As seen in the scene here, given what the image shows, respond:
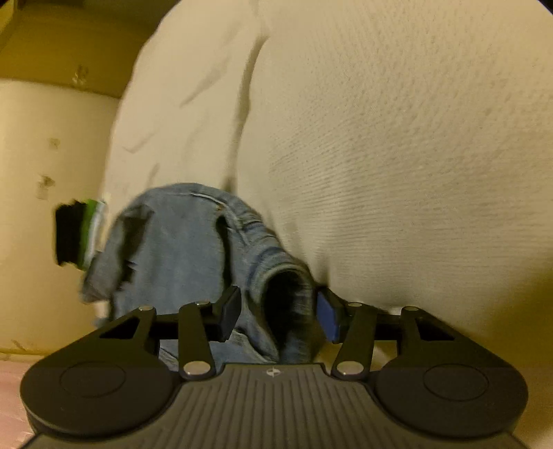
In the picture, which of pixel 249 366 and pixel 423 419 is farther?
pixel 249 366

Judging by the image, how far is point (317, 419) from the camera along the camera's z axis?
1.64 inches

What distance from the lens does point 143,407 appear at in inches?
1.56

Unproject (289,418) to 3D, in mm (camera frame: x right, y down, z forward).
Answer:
(2, 36, 42)

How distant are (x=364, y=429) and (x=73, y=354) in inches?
2.97

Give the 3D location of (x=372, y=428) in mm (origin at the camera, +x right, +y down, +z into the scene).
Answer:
(18, 37, 37)

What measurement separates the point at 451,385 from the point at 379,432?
0.023 metres

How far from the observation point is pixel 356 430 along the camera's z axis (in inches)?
1.49

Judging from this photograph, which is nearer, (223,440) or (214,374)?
(223,440)

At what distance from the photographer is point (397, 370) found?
5.3 cm

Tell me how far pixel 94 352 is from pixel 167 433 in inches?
1.39

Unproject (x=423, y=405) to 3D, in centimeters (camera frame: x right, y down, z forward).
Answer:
(3.1, 3.6, 4.0)

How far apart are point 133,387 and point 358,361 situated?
0.185 feet

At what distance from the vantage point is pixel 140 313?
83mm

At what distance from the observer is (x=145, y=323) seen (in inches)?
3.02

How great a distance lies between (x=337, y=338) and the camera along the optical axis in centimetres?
9.4

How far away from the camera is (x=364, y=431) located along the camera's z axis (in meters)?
0.037

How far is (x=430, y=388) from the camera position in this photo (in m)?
0.045

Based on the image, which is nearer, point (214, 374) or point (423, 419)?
point (423, 419)

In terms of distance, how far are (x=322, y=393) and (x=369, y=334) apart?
3.2 centimetres

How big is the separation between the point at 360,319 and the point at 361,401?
0.136ft
